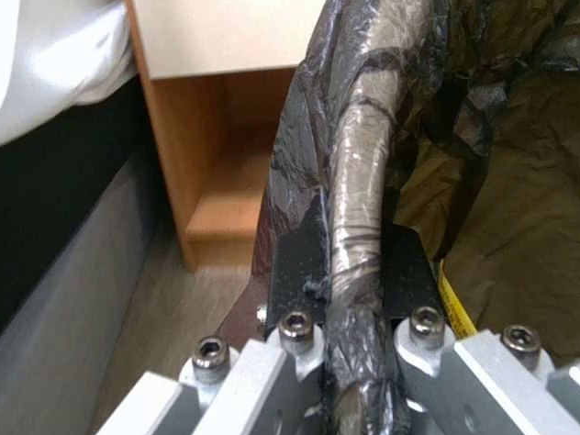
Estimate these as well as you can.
From the lens, pixel x=71, y=349 is about 56.3 cm away.
The camera's distance to pixel x=206, y=228 is greater than its distance to pixel x=564, y=69 by 58.6 cm.
Given the nightstand seen at x=249, y=26 and pixel x=578, y=126, the farther one from the lens is the nightstand seen at x=249, y=26.
From the nightstand seen at x=249, y=26 to pixel x=6, y=422 it is 43.0 cm.
The camera depth at pixel x=387, y=56 is 11.8 cm.
Pixel x=17, y=416 and pixel x=564, y=69 sit about 51.9 cm from each other.
